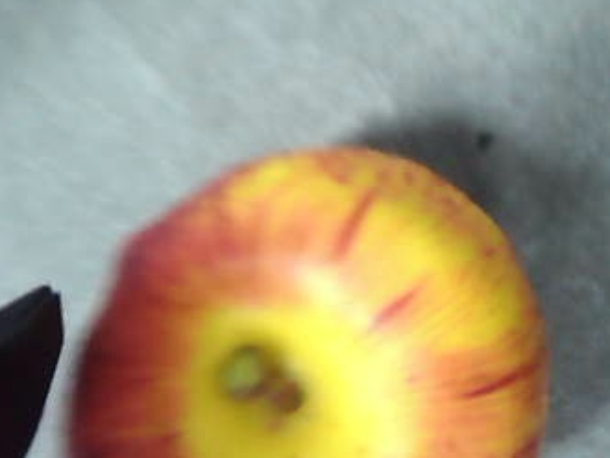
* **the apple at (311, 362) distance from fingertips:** 2.1 cm
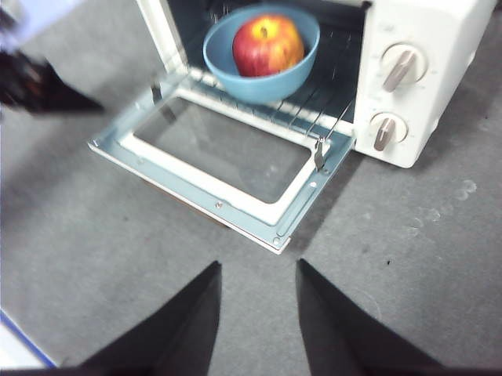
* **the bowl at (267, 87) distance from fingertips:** 25.9 cm
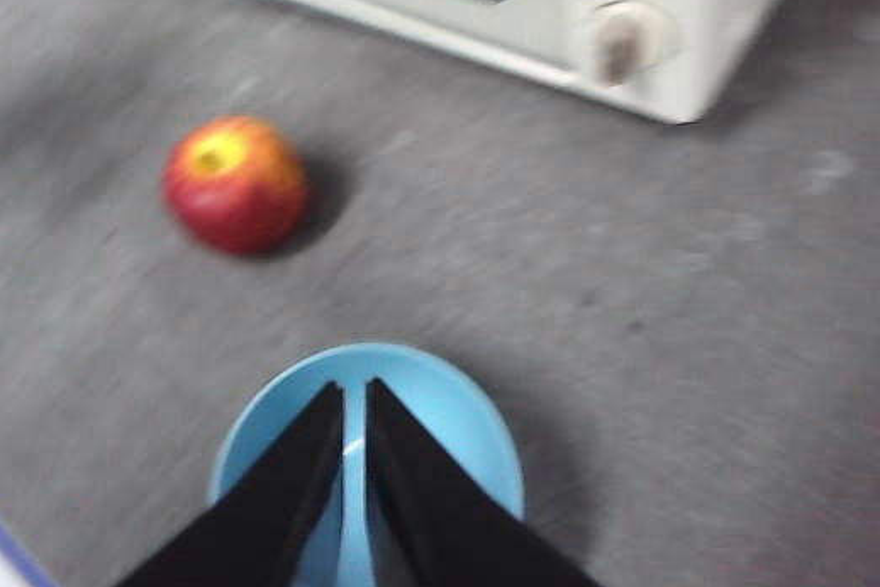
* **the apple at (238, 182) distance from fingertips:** 27.8 cm
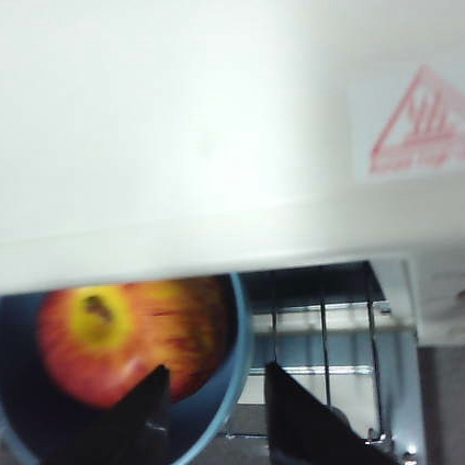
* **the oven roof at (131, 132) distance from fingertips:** 6.4 cm
